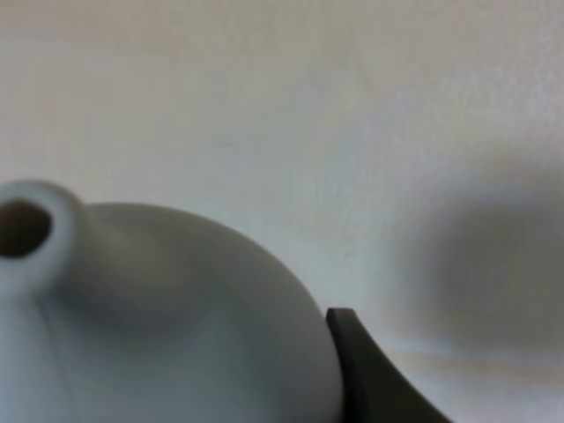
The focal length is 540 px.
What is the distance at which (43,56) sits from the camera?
24.5 centimetres

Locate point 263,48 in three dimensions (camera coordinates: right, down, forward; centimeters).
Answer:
(-0.8, -6.9, 22.7)

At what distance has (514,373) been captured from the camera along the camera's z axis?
0.246 meters

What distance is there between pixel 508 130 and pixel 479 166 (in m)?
0.018

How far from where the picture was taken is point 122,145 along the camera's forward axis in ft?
0.817

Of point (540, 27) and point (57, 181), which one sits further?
point (57, 181)

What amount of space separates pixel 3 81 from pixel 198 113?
0.307ft

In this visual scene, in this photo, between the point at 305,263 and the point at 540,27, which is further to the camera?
the point at 305,263

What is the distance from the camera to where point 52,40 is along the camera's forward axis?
24.2 cm

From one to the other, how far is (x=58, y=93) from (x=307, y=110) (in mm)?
115

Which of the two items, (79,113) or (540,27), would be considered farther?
(79,113)

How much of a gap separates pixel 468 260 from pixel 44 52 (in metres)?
0.210

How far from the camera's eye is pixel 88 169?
255 millimetres

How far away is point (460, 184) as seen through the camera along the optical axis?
22.9 centimetres

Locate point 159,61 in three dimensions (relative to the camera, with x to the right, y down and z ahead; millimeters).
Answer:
(-55, -66, 236)

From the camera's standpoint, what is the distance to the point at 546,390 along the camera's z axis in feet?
0.807

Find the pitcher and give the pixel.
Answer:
[159, 318]

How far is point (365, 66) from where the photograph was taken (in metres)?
0.223
